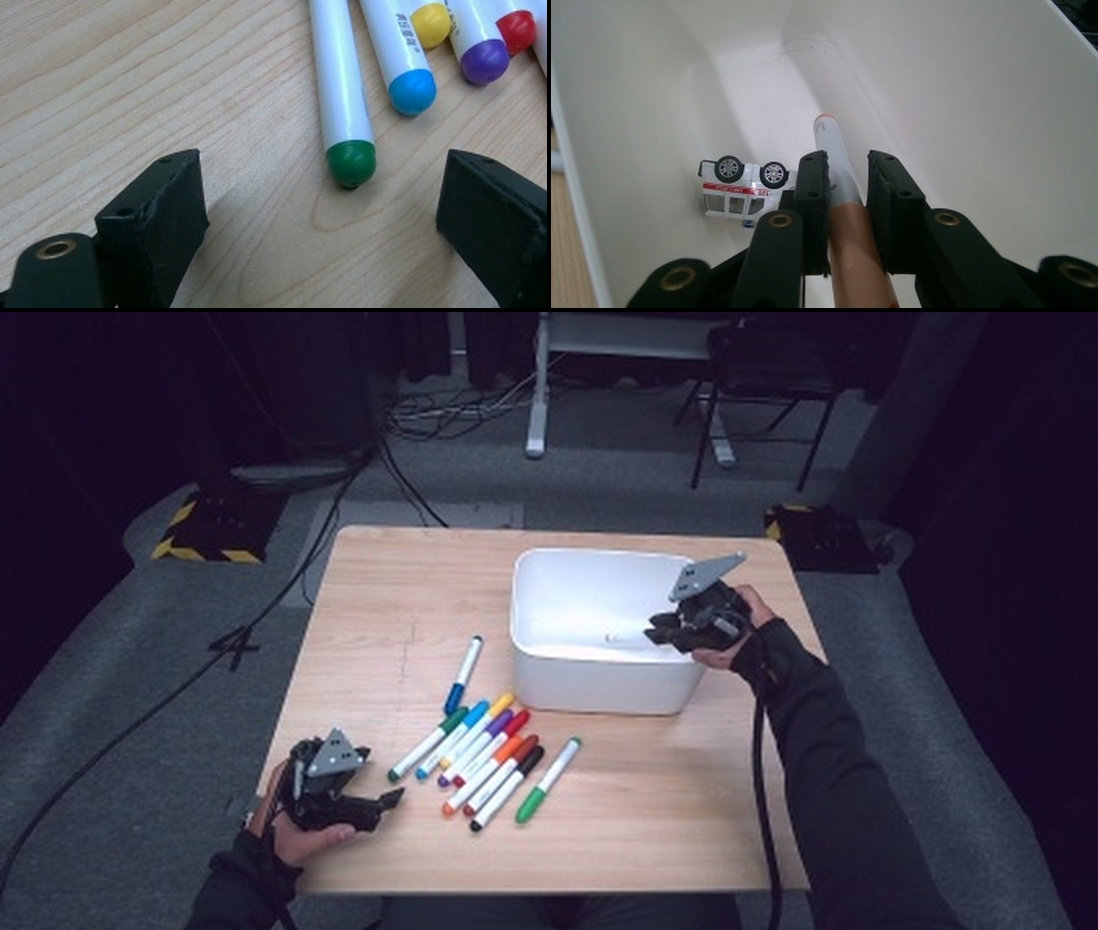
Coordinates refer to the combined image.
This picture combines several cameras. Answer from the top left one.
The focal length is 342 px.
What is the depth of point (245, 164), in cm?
11.1
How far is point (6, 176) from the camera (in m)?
0.108
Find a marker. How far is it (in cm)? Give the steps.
Position in the image: (351, 162)
Edge pixels: (320, 94), (362, 89)
Span in the image = sqrt((362 - 320)**2 + (94 - 89)**2) = 42 px
Actual span ~ 1.3 cm
Depth = focal length * actual span / span in the image = 342 * 1.3 / 42 = 10.6 cm
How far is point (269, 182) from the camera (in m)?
0.108
